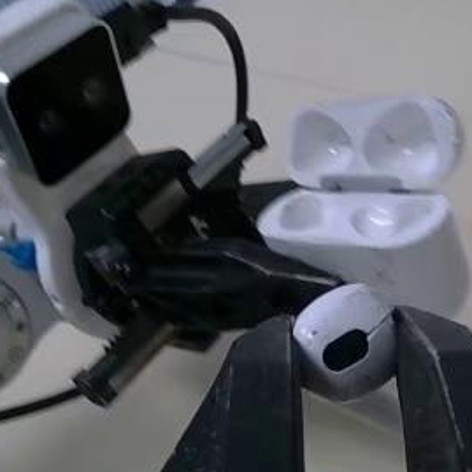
Does the lid at (x=400, y=141) stretch wider than 40 mm?
[A] No
[B] Yes
=> A
How far into the scene is the earbud, counting from the camera?
[A] 98 mm
[B] 38 mm
[C] 157 mm
[D] 61 mm
=> A
